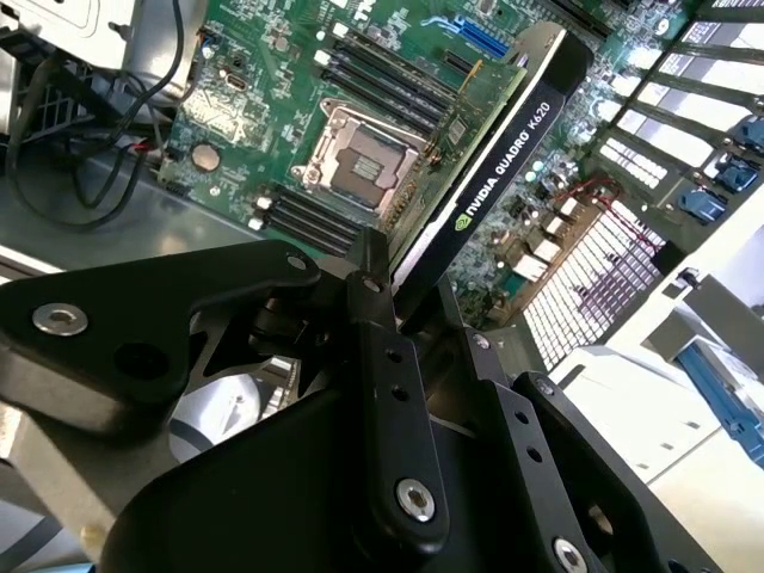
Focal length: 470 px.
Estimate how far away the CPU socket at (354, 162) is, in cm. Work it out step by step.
True size: about 6.6 cm
Edge pixels: (338, 195), (376, 118)
Size in the image = sqrt((376 - 338)^2 + (195 - 118)^2) = 86 px
Depth = focal length * true size / size in the image = 470 * 6.6 / 86 = 36.1 cm
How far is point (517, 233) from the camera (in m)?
0.388
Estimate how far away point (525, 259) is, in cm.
37.0
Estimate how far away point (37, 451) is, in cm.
6.2
